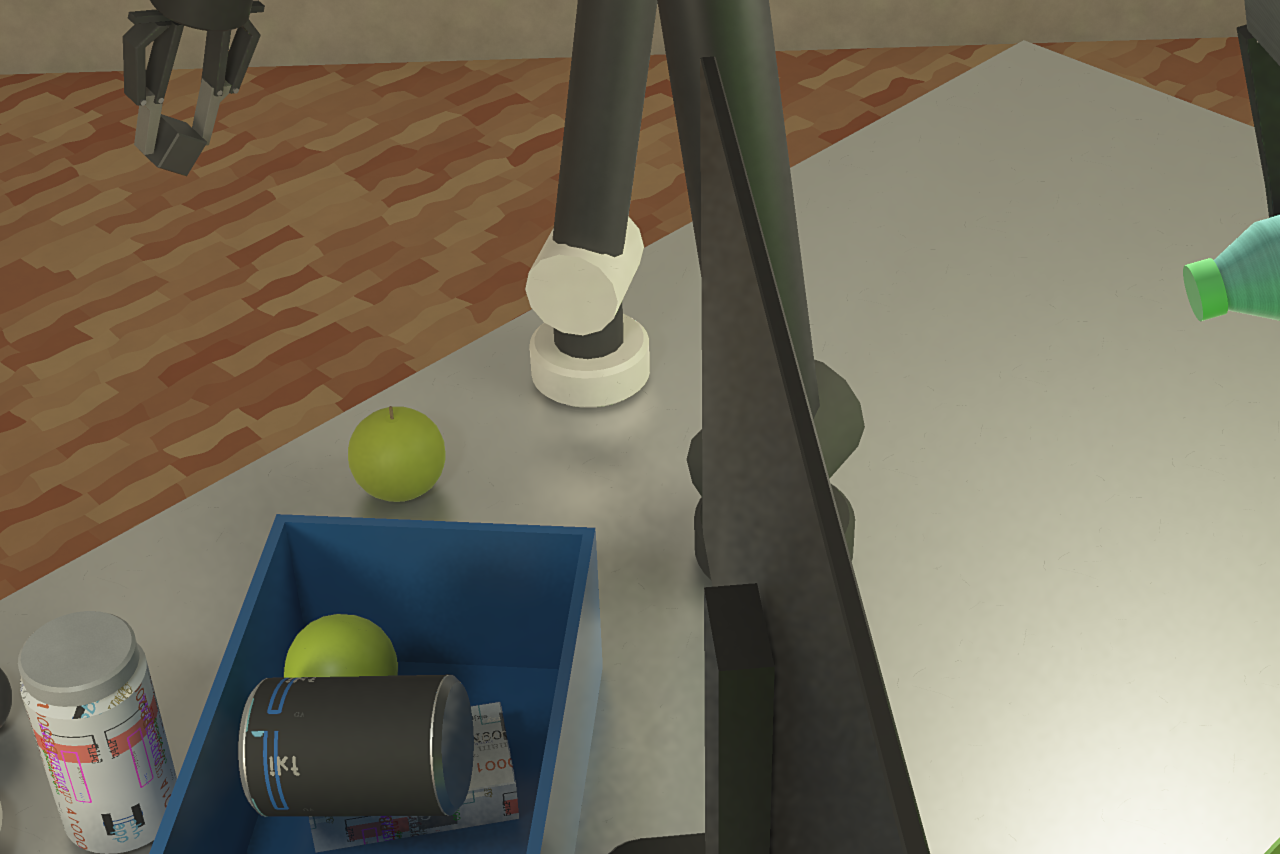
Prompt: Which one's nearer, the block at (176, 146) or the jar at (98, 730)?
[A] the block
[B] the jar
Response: B

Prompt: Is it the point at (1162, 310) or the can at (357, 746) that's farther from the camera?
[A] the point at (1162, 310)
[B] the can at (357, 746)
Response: A

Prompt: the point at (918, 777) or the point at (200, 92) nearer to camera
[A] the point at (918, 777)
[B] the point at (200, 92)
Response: A

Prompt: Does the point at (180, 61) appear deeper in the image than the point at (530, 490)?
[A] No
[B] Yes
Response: B

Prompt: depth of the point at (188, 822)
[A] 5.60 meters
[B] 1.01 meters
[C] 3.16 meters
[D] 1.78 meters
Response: B

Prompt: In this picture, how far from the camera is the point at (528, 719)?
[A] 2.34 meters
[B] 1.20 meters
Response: B

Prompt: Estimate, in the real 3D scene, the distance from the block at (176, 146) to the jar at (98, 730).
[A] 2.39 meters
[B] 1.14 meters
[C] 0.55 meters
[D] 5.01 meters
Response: C

